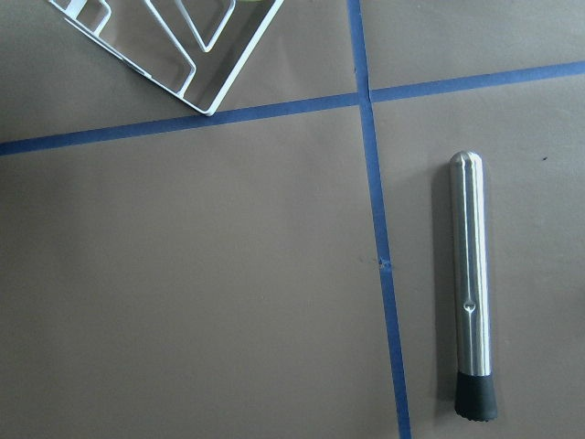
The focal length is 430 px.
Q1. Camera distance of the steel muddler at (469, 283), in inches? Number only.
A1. 12.8

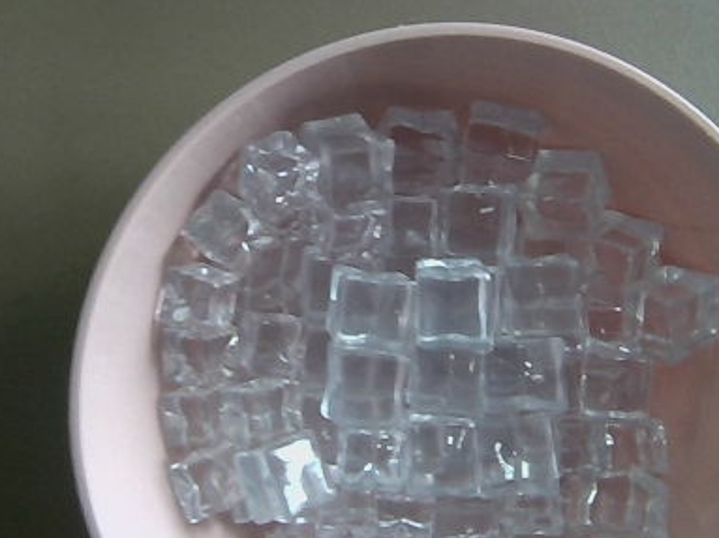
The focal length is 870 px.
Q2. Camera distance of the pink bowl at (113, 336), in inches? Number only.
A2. 9.4

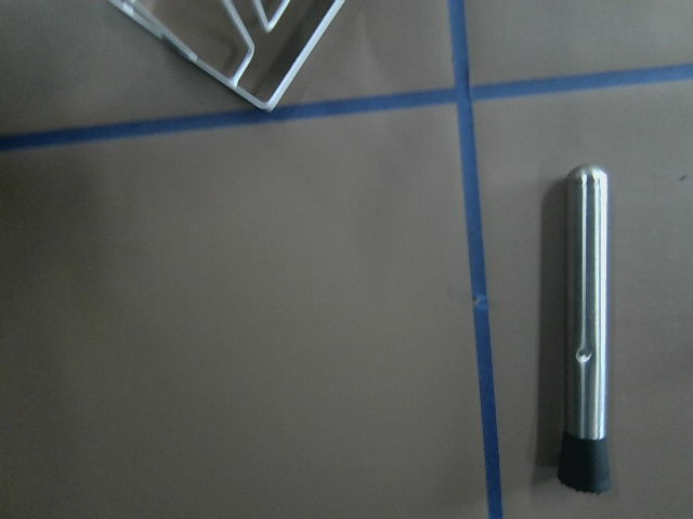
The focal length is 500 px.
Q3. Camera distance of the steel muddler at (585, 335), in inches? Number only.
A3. 12.8

